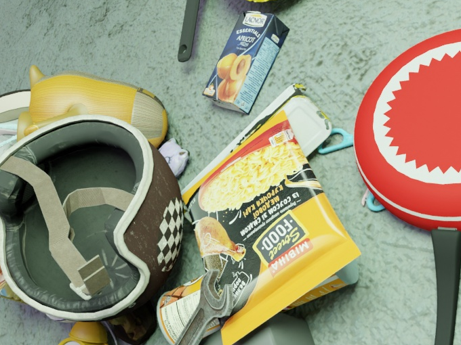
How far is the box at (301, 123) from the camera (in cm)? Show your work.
Edge pixels: (185, 202), (304, 90)
Real size: about 19.9 cm
Apparent size = sqrt((304 - 185)^2 + (202 - 90)^2) = 163 px
Focal length: about 620 px
Distance from the camera = focal length * real size / apparent size = 620 * 19.9 / 163 = 75.7 cm
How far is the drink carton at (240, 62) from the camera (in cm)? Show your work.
Edge pixels: (269, 13), (222, 107)
Real size: about 14.0 cm
Apparent size = sqrt((269 - 222)^2 + (107 - 13)^2) = 105 px
Distance from the camera = focal length * real size / apparent size = 620 * 14.0 / 105 = 82.7 cm
